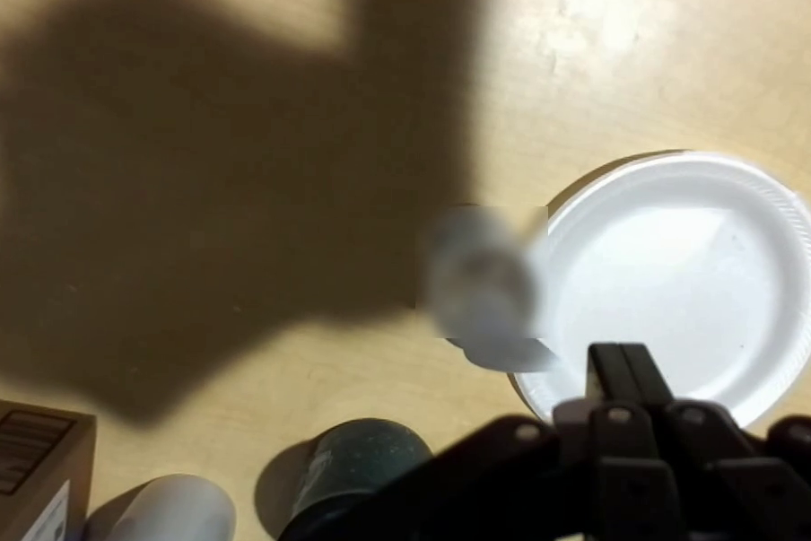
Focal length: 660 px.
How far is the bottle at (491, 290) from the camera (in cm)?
32.7
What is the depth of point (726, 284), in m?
0.447
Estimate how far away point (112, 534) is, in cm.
40.3
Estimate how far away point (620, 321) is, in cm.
44.9
